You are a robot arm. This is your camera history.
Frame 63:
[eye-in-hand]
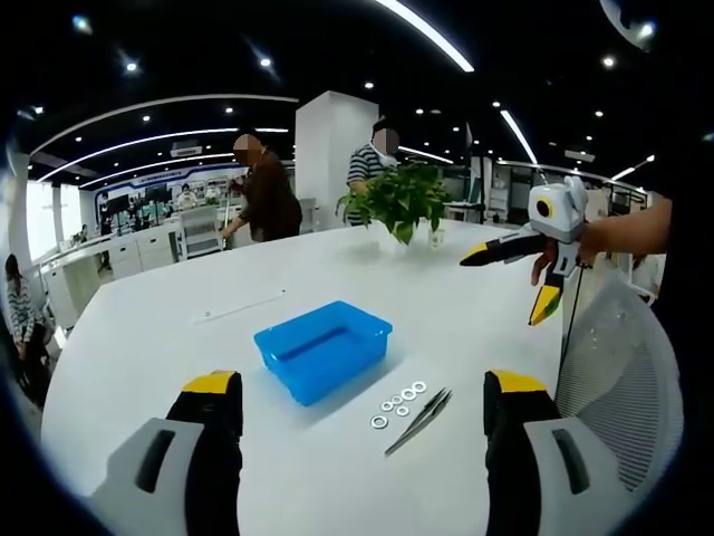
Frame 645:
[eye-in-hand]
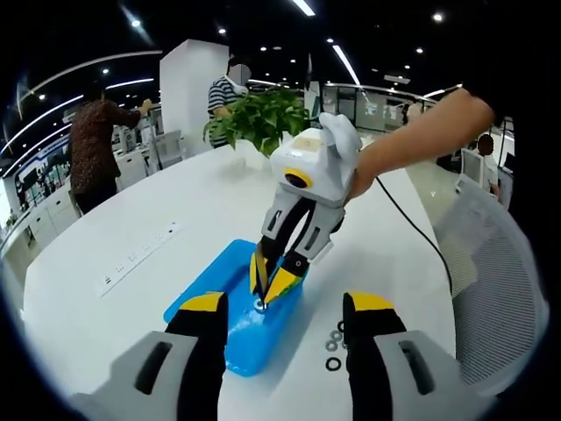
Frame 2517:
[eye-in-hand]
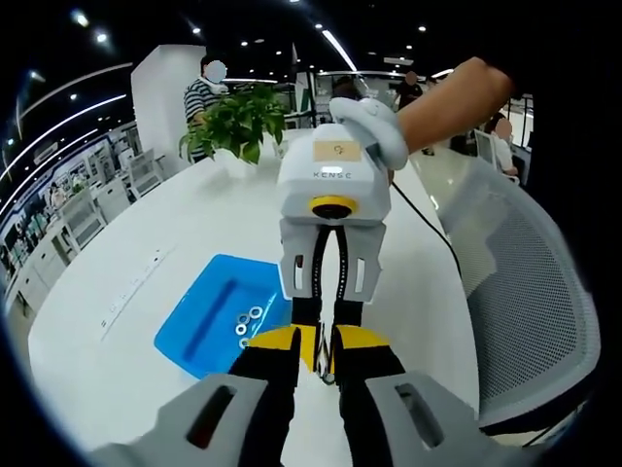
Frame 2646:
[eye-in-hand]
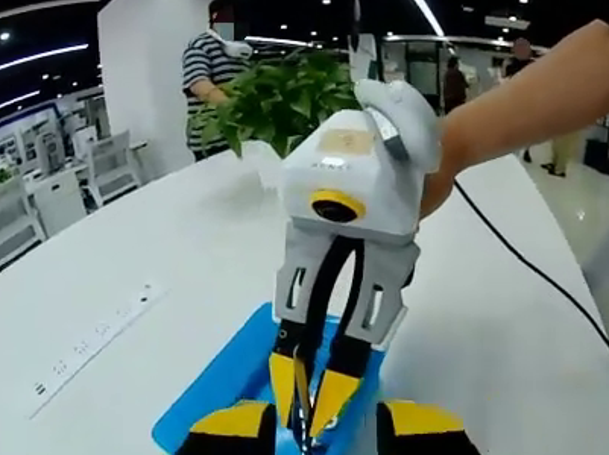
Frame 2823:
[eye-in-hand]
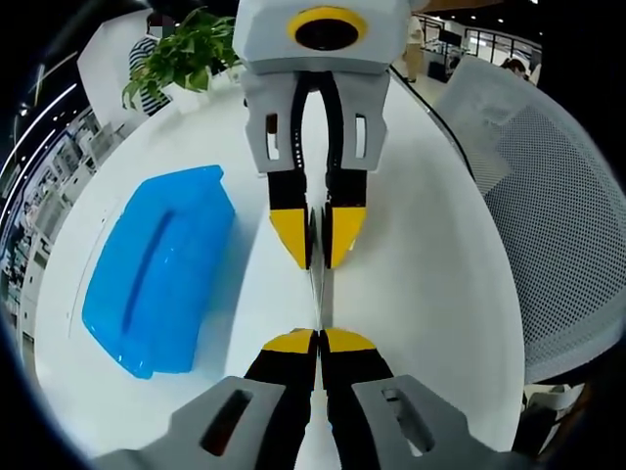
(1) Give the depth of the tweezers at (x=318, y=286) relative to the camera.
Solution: From the viewpoint of this photo, the tweezers at (x=318, y=286) are 142 millimeters away.
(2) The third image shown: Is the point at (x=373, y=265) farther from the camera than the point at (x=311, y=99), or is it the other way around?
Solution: Looking at the point at (x=373, y=265) and the point at (x=311, y=99), the one further back is the point at (x=311, y=99).
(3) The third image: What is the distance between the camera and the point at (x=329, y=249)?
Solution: The point at (x=329, y=249) is at a depth of 354 millimeters.
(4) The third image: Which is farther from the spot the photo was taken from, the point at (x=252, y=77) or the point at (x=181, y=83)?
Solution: Comparing the point at (x=252, y=77) with the point at (x=181, y=83), the object at greater depth is the point at (x=252, y=77).
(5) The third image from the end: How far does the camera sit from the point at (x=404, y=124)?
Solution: The depth at the point at (x=404, y=124) is 183 millimeters.
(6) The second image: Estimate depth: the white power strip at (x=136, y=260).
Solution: The white power strip at (x=136, y=260) lies at roughly 288 millimeters from the camera.
